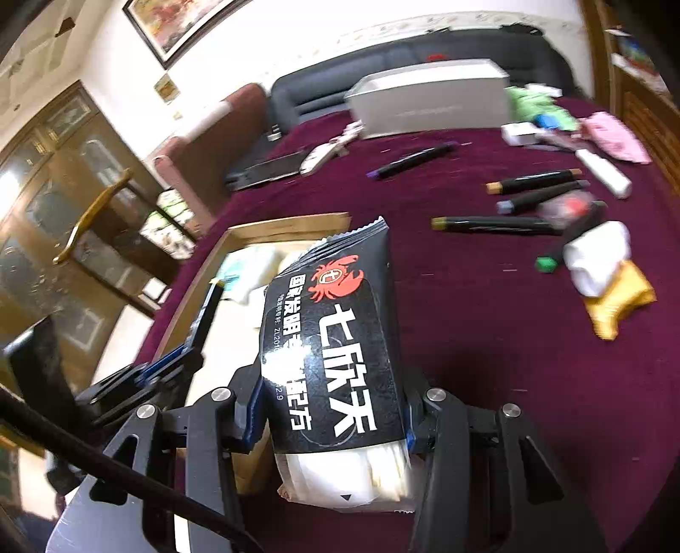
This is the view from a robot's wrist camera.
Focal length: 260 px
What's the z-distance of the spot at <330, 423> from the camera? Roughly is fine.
~7 centimeters
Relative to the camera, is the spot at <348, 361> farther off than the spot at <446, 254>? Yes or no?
no
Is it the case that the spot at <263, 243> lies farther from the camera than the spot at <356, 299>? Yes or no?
yes
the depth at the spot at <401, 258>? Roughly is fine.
~26 centimeters
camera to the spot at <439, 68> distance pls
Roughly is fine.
~38 centimeters
